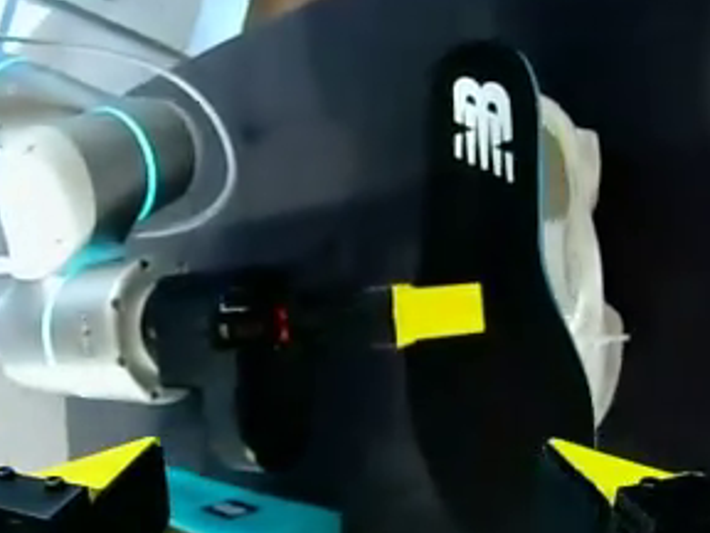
Point column 452, row 413 is how far from the camera in metres? No need to be exact. Number only.
=> 0.24
Tell me how far into the scene point column 205, row 191 sits, measured from the camera. Give it in metres. No need to be exact. Number only.
=> 0.72
please estimate depth for point column 514, row 201
Give it in metres. No need to be exact. Number only.
=> 0.23
Estimate the camera's range to point column 176, row 255. Give it in metres. No need to be exact. Number only.
=> 0.74
What is the depth value of point column 546, row 38 in metres? No need to be exact. Number only.
=> 0.47
depth check: point column 232, row 405 vs point column 119, row 223, which is farther
=> point column 119, row 223
Could you tell me how far apart point column 119, row 223 and point column 452, row 413 really are in metres? No need to be exact. Number only.
=> 0.27
